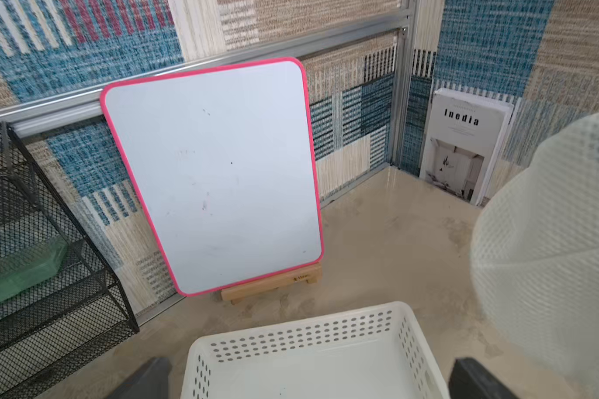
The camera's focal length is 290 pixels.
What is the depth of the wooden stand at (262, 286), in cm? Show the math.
Real size ~ 18.5 cm
Edge pixels: (223, 298), (321, 270)
Apparent size = sqrt((321 - 223)**2 + (298 - 270)**2) = 102 px
Depth = focal length * real size / apparent size = 290 * 18.5 / 102 = 52.6 cm
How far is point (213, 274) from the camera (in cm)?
50.3
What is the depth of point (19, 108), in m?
0.326
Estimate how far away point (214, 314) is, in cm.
56.1
